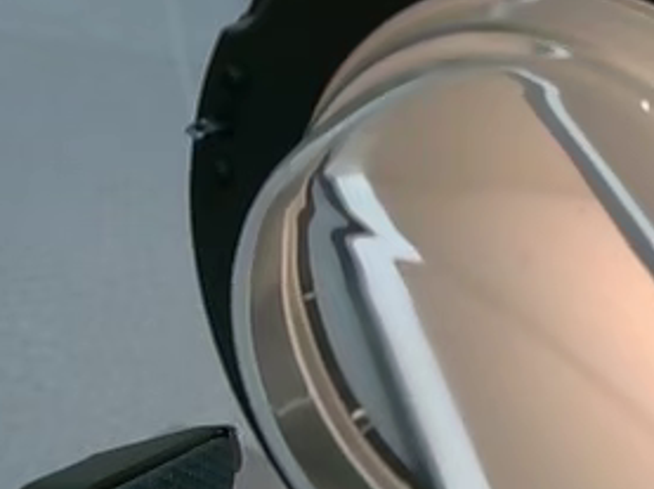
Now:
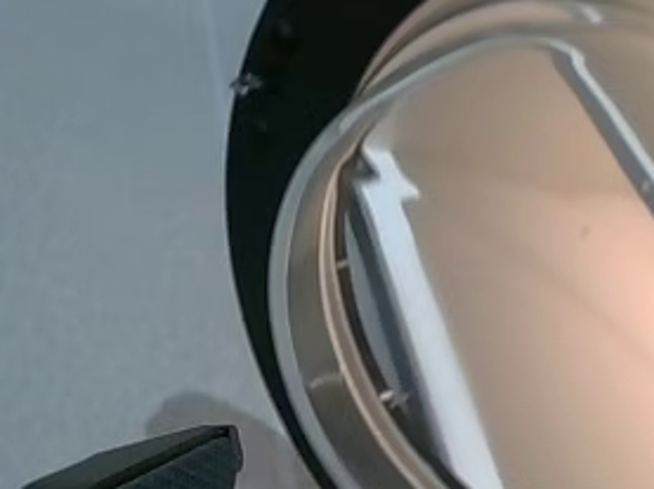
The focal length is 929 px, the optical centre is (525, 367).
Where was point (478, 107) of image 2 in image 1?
[421, 141]
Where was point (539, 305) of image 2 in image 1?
[495, 328]
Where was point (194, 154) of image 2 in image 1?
[172, 189]
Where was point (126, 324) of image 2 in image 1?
[113, 363]
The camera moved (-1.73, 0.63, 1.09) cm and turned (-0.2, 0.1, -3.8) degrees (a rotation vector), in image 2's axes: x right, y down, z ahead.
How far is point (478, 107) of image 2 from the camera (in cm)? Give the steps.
Match in image 1: (421, 141)
Lens distortion: small
With the camera's turn undone = (421, 141) rotated by (0.2, -0.1, 3.8) degrees = (435, 131)
Parallax in x = 435 - 478 = -43 px
Pixels from centre = 435 - 525 = -90 px
Depth = (focal length × move right - pixels from centre × move ahead) / parallax = (929 × (-1.73) - (-90) × 1.09) / (-43) = (-1607.17 - (-98.1)) / (-43) = -1509.07 / (-43) = 35.1 cm
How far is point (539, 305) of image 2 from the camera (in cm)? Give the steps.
Match in image 1: (495, 328)
Lens distortion: small
With the camera's turn undone = (495, 328) rotated by (0.2, -0.1, 3.8) degrees = (496, 323)
Parallax in x = 496 - 539 = -43 px
Pixels from centre = 496 - 525 = -29 px
Depth = (focal length × move right - pixels from centre × move ahead) / parallax = (929 × (-1.73) - (-29) × 1.09) / (-43) = (-1607.17 - (-31.61)) / (-43) = -1575.56 / (-43) = 36.6 cm
